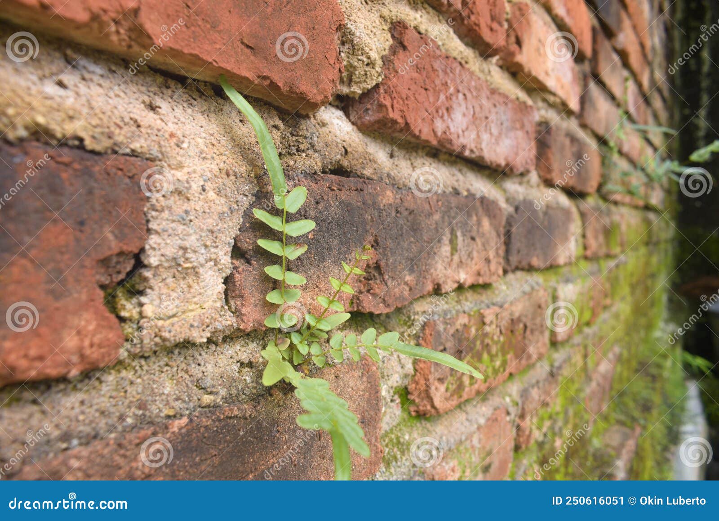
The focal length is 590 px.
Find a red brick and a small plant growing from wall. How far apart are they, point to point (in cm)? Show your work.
Red brick: at (232, 440), depth: about 22.8 cm
Small plant growing from wall: at (312, 326), depth: about 25.0 cm
Gap across the image: about 5.1 cm
Depth gap = 25.0 - 22.8 = 2.2 cm
Straight-line distance = sqrt(gap across the image^2 + depth gap^2) = sqrt(5.1^2 + 2.2^2) = 5.6 cm
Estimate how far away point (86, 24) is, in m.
0.182
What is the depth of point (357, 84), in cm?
28.1
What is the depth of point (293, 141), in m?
0.254
